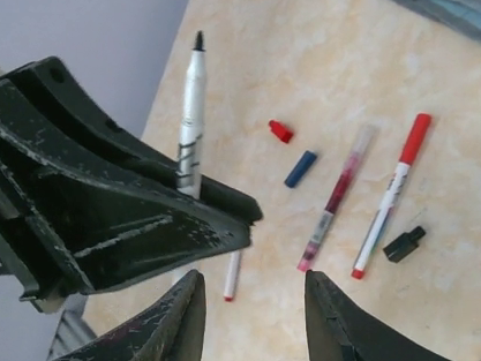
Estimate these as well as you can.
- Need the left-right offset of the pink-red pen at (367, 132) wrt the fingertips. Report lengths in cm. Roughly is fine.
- right 9 cm
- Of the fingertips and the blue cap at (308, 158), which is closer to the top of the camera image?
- the blue cap at (308, 158)
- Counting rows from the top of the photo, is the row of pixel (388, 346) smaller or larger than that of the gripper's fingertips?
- larger
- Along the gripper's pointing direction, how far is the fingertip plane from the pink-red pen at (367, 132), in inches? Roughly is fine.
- 9 in
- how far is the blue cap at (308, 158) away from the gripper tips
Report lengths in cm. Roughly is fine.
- 30 cm
